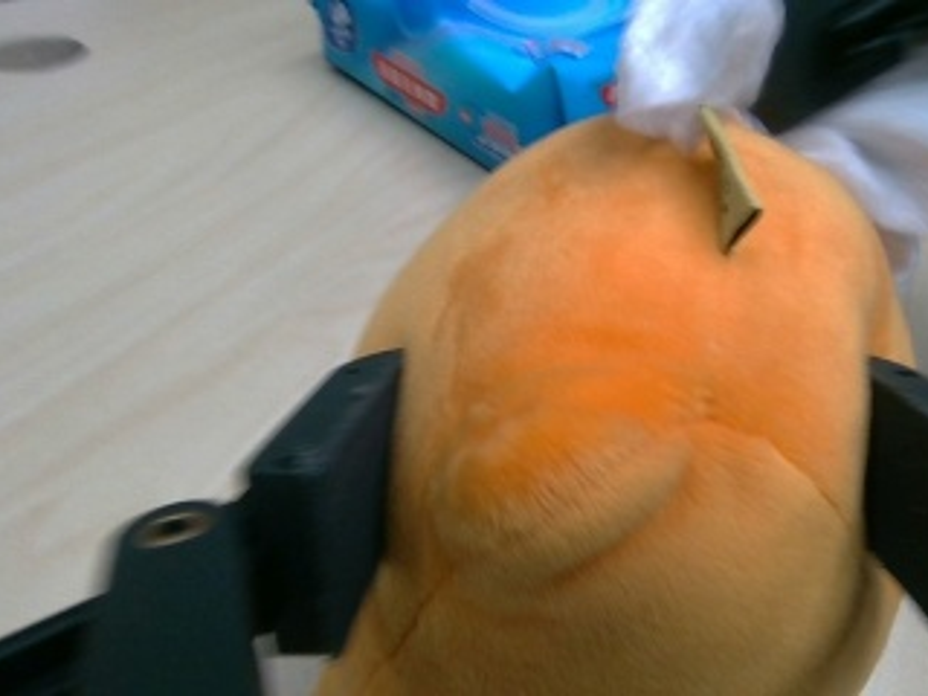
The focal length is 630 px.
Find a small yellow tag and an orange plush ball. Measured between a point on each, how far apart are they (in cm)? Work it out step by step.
Small yellow tag: at (740, 201), depth ≈ 7.9 cm
Orange plush ball: at (627, 558), depth ≈ 6.9 cm
Offset across the image ≈ 4.4 cm
Depth offset = 7.9 - 6.9 = 1.0 cm
Distance = √(offset across the image² + depth offset²) = √(4.4² + 1.0²) = 4.5 cm
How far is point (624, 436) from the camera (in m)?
0.07
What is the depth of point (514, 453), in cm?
7.0
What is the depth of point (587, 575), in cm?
6.9
